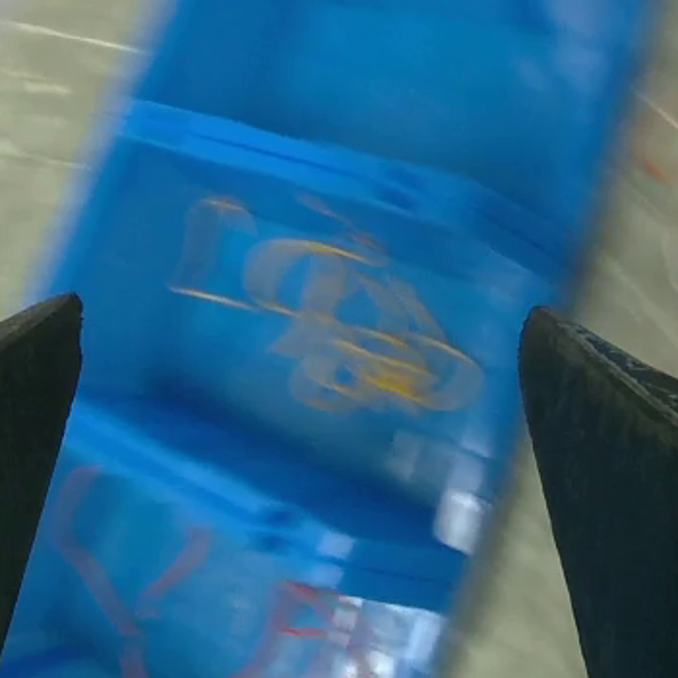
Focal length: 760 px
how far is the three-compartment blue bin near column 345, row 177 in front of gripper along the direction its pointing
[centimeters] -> 15.6
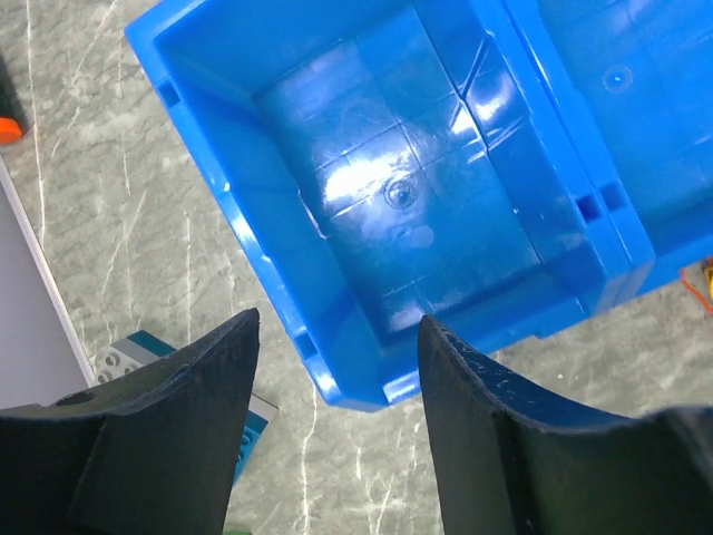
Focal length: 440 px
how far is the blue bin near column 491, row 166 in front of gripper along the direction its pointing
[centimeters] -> 15.8
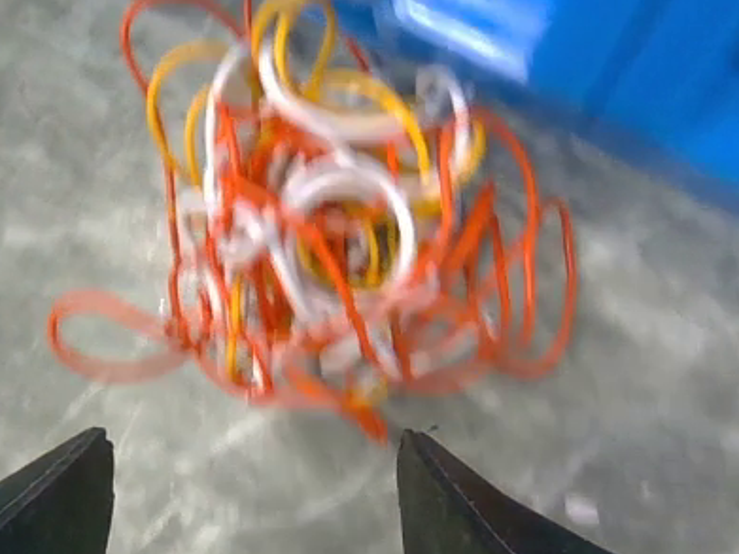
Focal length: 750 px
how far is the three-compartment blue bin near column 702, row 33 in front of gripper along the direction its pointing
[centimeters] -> 2.0
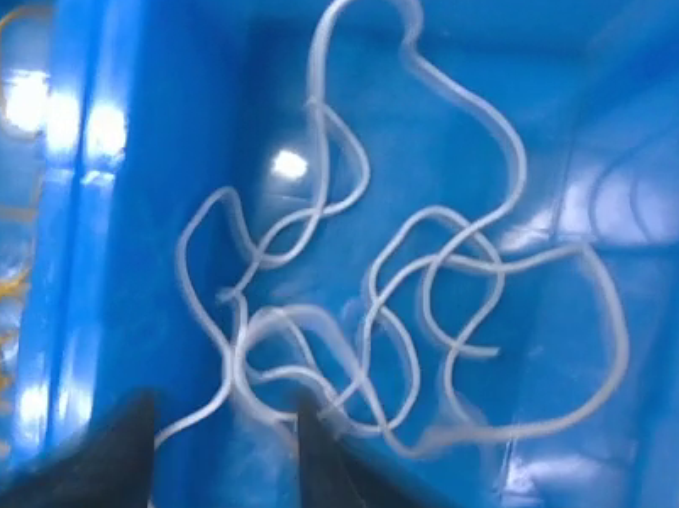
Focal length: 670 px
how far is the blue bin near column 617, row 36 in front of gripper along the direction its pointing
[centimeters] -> 11.9
